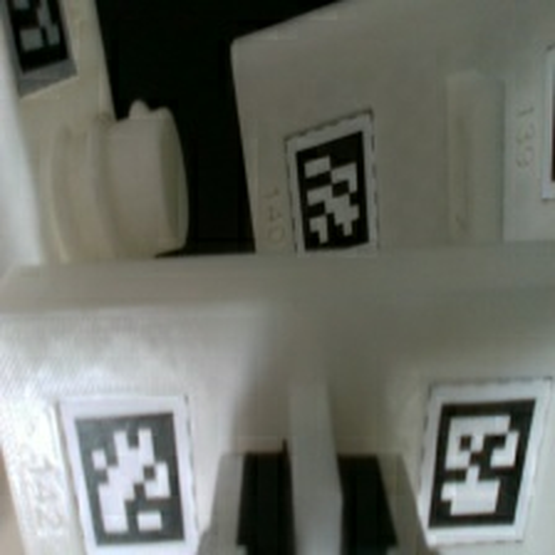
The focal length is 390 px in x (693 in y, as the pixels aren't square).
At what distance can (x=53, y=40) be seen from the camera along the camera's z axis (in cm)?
8.8

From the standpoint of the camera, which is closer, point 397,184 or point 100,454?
point 100,454

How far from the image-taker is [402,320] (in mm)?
72

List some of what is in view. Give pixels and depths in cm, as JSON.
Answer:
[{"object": "cabinet", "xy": [273, 335], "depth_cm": 7.2}]

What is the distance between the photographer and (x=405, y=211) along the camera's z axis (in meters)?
0.12

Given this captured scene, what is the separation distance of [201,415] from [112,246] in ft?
0.12

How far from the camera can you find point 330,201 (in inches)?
4.67

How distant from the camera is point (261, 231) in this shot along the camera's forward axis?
4.75 inches

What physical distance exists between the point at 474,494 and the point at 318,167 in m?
0.06

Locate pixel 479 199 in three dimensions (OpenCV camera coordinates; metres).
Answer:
(0.050, -0.011, 0.100)

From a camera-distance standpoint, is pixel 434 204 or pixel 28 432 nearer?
pixel 28 432

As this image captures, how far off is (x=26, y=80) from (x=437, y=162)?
0.10 meters

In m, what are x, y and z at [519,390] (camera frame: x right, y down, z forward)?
(0.045, 0.013, 0.075)

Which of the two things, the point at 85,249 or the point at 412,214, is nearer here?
the point at 85,249

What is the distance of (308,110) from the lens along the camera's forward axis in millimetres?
113

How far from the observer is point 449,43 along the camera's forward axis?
108mm

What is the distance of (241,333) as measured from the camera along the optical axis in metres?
0.07

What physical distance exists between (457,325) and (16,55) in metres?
0.09
